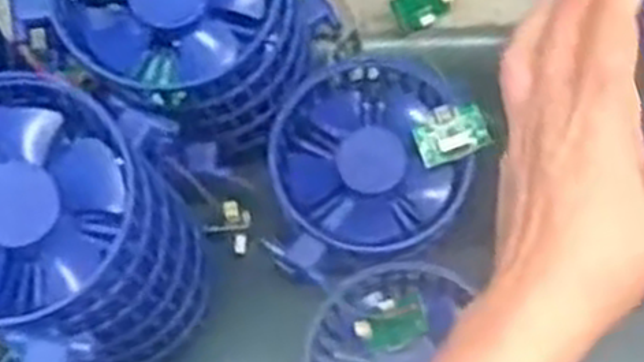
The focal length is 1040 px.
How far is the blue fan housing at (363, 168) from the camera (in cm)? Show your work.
Edges: (368, 54), (368, 264)
True size: about 9.8 cm
Size in pixels = 264 - 54 = 210 px
Depth = focal length * true size / size in pixels = 1040 * 9.8 / 210 = 48.5 cm
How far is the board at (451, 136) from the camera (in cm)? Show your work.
Edges: (415, 147), (486, 120)
True size: about 3.4 cm
Size in pixels = sqrt((486 - 415)^2 + (147 - 120)^2) = 76 px
Depth = focal length * true size / size in pixels = 1040 * 3.4 / 76 = 46.5 cm
